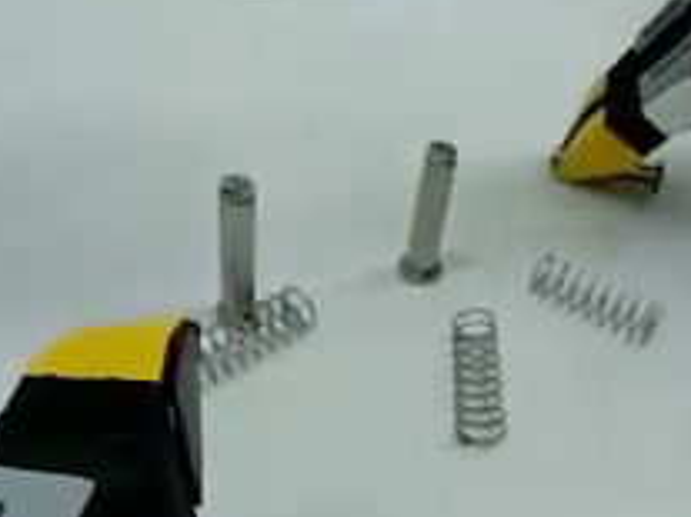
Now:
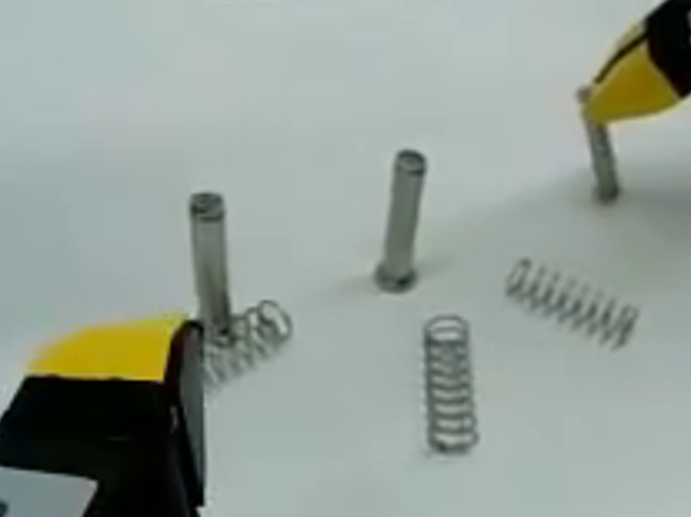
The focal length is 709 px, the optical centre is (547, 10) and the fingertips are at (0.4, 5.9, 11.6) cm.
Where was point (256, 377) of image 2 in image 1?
[277, 365]
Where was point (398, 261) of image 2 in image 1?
[424, 253]
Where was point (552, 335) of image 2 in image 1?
[575, 331]
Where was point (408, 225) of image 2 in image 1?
[436, 217]
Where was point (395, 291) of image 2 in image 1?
[420, 283]
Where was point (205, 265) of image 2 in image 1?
[231, 249]
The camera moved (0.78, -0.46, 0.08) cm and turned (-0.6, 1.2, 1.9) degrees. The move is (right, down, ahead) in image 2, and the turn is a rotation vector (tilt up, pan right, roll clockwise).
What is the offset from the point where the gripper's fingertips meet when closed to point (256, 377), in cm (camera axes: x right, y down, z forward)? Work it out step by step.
Same point in image 1: (277, 365)
Lens distortion: too large to triangulate
Depth ≈ 19.6 cm
Right of the camera ≈ -9.5 cm
Down from the camera ≈ 12.0 cm
From the fingertips = (right, down, depth) - fingertips = (-9.5, 12.0, 19.6) - (0.4, 5.9, 11.6) = (-9.9, 6.1, 8.0) cm
Would the fingertips close on that exact spot? no
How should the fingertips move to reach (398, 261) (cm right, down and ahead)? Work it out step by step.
Same point in image 1: (424, 253)
Lens distortion: too large to triangulate
Depth ≈ 25.2 cm
Right of the camera ≈ -5.6 cm
Down from the camera ≈ 9.5 cm
From the fingertips = (right, down, depth) - fingertips = (-5.6, 9.5, 25.2) - (0.4, 5.9, 11.6) = (-6.0, 3.6, 13.6) cm
Would the fingertips close on that exact spot? no
